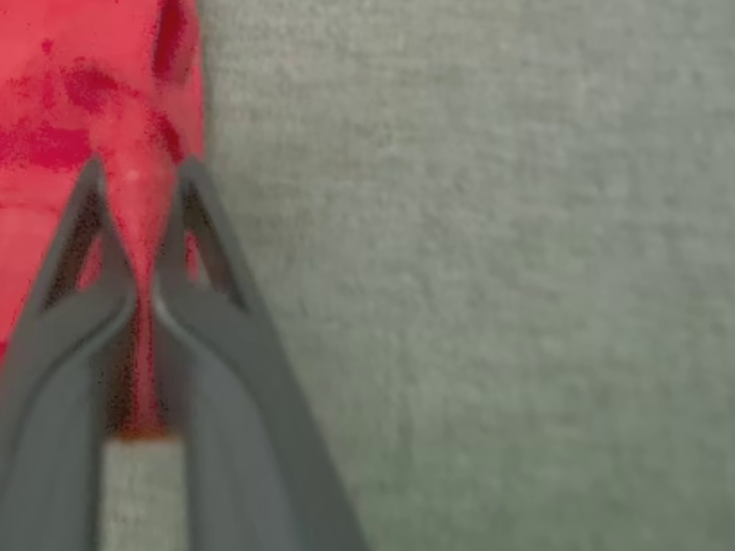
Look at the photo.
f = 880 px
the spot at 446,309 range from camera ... 13 cm
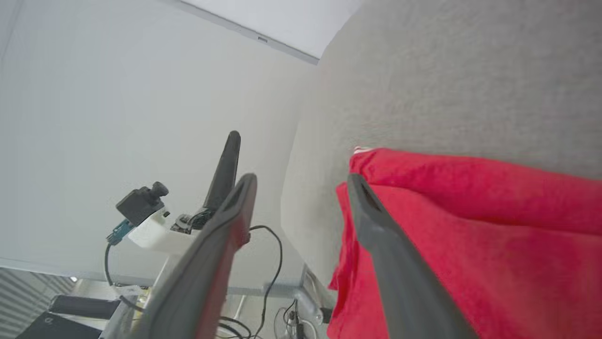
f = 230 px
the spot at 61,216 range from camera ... 72 cm
